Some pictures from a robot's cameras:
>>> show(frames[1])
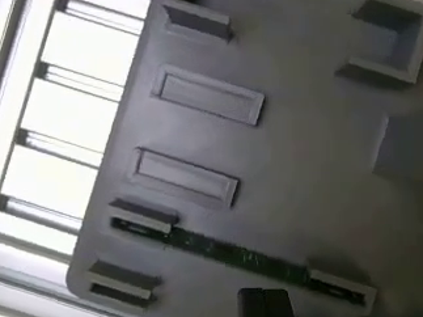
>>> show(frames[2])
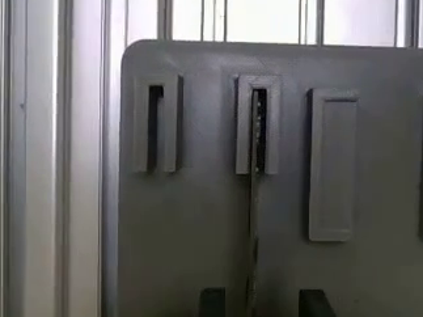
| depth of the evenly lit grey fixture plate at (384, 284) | 205 mm |
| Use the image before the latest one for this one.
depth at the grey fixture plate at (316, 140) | 280 mm |
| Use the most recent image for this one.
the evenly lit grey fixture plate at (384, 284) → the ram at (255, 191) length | 65 mm |
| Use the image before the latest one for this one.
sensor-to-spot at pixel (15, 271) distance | 303 mm |
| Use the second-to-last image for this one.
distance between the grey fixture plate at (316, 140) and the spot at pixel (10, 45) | 183 mm |
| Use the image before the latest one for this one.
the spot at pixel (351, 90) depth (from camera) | 279 mm |
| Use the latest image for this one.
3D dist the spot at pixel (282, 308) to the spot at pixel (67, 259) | 89 mm |
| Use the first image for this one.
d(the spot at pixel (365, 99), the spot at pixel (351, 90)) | 9 mm |
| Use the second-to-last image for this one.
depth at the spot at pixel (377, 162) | 275 mm |
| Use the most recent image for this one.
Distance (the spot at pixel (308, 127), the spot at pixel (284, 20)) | 46 mm |
